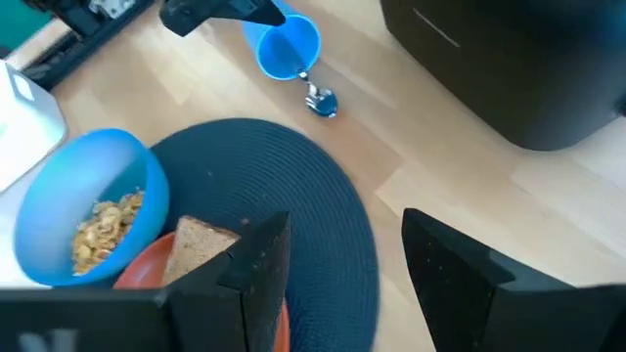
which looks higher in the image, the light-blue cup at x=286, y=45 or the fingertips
The light-blue cup at x=286, y=45 is higher in the image.
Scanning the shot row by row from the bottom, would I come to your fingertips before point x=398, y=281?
No.
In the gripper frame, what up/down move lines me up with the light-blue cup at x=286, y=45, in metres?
The up/down move of the end effector in its own frame that lines it up with the light-blue cup at x=286, y=45 is 0.068 m up.
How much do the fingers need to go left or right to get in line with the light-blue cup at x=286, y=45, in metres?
About 0.044 m to the left, I think.
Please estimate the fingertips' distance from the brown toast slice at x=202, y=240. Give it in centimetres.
Something like 22.7 cm.
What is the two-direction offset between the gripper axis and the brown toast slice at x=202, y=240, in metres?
The gripper should go 0.114 m to the left and 0.108 m down.
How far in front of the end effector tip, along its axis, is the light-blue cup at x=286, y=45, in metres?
Around 0.334 m forward.
